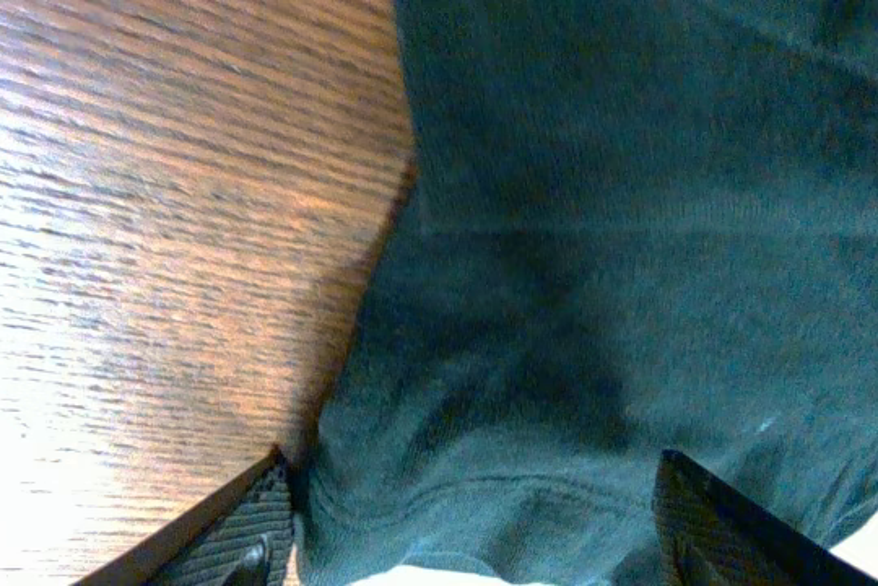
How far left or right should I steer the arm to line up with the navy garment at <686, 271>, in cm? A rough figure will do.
4 centimeters to the right, roughly.
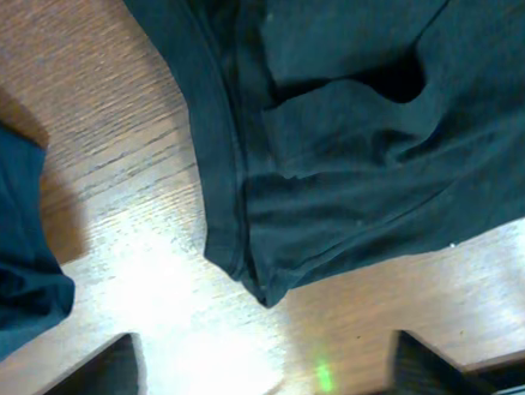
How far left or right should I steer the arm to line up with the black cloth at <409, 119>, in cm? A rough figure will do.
6 centimeters to the right, roughly.
